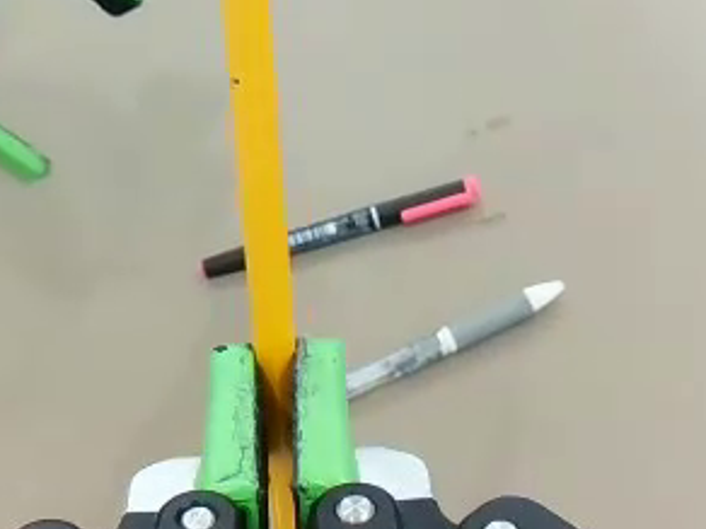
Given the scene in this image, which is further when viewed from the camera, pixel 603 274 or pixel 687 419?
pixel 603 274

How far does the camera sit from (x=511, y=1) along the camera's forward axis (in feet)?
1.545

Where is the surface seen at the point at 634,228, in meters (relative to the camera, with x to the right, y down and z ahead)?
(0.123, -0.015, 0.370)

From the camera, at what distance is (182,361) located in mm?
382

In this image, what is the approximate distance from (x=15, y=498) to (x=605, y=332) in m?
0.260

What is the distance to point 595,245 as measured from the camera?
370mm

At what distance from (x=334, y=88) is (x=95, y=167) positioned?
0.139m

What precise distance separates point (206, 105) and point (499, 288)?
20.5 centimetres

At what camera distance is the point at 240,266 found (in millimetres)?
402

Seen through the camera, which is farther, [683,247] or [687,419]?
[683,247]

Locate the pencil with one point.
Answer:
(257, 216)

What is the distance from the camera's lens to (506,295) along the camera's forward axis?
367mm

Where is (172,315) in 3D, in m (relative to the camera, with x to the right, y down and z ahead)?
(-0.083, 0.024, 0.398)

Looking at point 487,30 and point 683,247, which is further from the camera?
point 487,30

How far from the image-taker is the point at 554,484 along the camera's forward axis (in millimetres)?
315

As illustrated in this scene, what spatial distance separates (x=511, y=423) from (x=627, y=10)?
243 mm

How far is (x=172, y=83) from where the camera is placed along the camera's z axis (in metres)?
0.495

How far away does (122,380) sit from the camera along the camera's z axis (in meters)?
0.383
